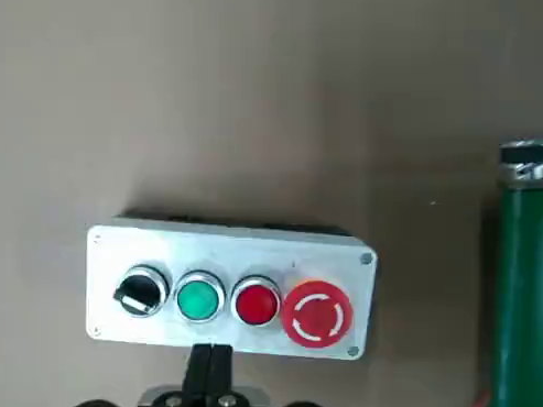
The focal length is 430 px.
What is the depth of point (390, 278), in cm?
31.8
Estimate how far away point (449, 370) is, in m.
0.331
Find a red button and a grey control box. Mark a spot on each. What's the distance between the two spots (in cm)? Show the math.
Red button: pixel (257, 303), depth: about 24.1 cm
Grey control box: pixel (229, 289), depth: about 25.0 cm
Offset in the image plane: about 1.7 cm
Depth offset = 25.0 - 24.1 = 0.9 cm
Distance = sqrt(offset in the image plane^2 + depth offset^2) = sqrt(1.7^2 + 0.9^2) = 1.9 cm
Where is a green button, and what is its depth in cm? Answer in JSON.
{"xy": [198, 298], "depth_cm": 24.1}
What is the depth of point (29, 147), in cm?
30.5
